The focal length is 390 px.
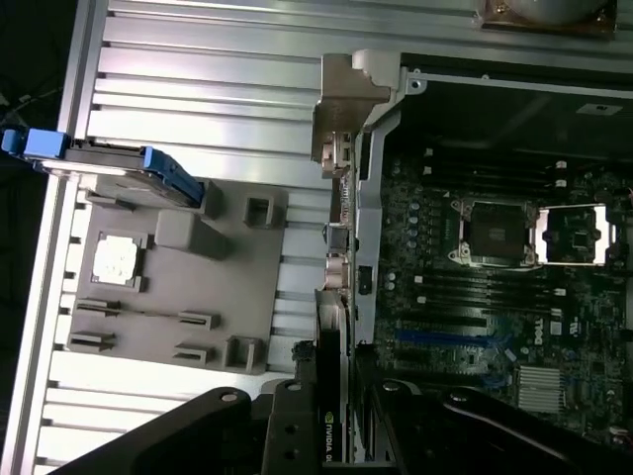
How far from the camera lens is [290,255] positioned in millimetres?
437

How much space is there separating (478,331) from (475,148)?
0.647ft

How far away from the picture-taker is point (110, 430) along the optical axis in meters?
0.416

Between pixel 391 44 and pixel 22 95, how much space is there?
4.770 feet

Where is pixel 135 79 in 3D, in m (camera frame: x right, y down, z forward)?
(-0.216, -0.196, 0.465)

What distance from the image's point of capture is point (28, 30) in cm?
138.8

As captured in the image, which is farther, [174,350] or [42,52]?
[42,52]

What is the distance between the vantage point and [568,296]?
0.411 metres

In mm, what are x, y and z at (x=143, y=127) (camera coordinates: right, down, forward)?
(-203, -136, 458)

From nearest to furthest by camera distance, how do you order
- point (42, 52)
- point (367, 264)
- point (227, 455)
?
point (227, 455), point (367, 264), point (42, 52)

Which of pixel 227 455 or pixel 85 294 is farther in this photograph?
pixel 85 294

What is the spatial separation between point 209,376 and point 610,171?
0.495m

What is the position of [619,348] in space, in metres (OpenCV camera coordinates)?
(0.319, 0.112, 0.404)

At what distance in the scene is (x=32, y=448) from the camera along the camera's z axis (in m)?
0.414

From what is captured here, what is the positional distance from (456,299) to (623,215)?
0.687 feet

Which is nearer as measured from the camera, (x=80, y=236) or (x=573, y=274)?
(x=573, y=274)

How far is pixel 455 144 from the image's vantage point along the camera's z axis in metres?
0.425

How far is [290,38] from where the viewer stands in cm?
47.0

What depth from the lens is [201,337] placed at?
41.7cm

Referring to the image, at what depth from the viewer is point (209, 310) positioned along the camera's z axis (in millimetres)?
423

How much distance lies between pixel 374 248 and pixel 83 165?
22.4 cm

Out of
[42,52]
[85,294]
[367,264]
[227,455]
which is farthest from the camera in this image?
[42,52]

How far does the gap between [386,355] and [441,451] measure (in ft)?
1.117
